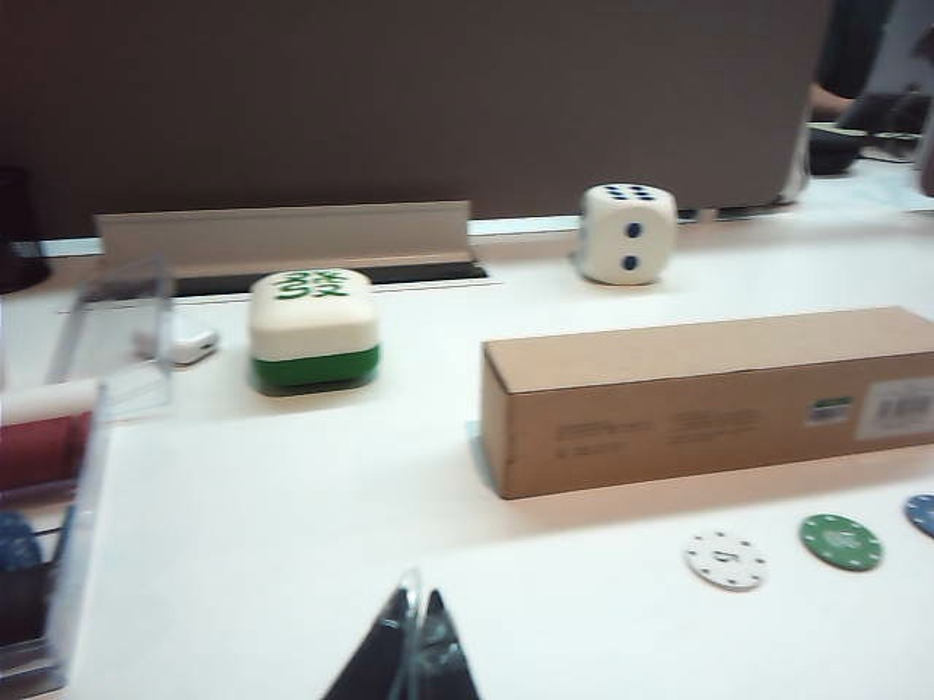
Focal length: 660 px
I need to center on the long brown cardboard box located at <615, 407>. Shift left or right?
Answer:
right
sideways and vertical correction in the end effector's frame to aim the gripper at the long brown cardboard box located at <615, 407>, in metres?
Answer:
right by 0.08 metres, down by 0.12 metres
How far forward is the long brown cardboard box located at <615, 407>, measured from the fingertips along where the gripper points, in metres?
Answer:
0.23 metres
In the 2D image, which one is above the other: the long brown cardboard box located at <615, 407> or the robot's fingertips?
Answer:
the long brown cardboard box located at <615, 407>
